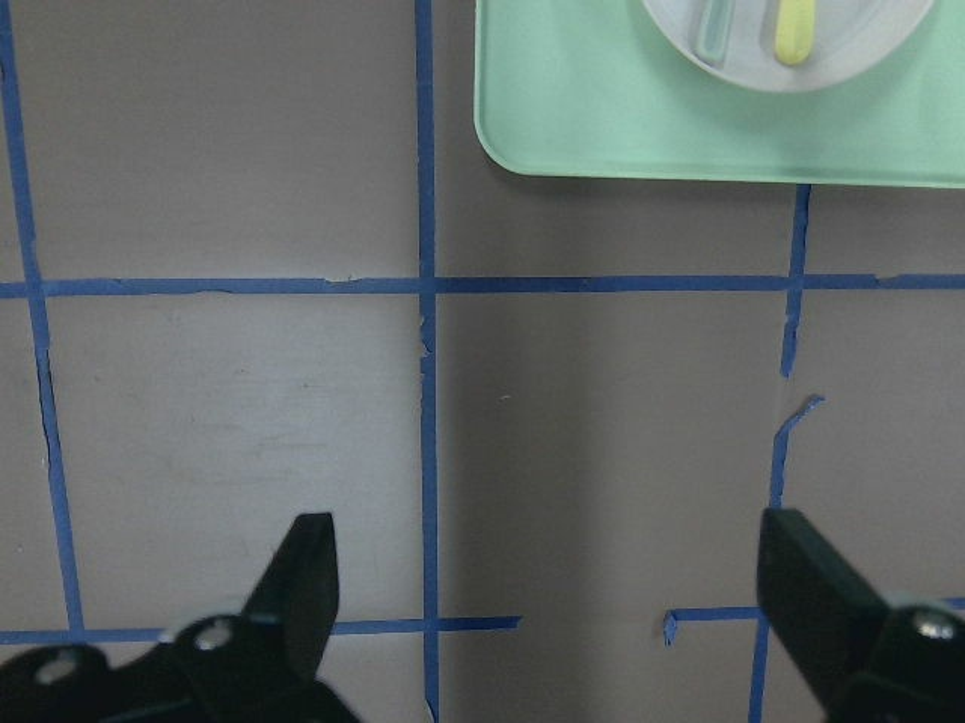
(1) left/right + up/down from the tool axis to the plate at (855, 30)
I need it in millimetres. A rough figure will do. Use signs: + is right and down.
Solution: (194, -175)
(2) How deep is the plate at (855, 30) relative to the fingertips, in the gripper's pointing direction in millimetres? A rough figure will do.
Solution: 301
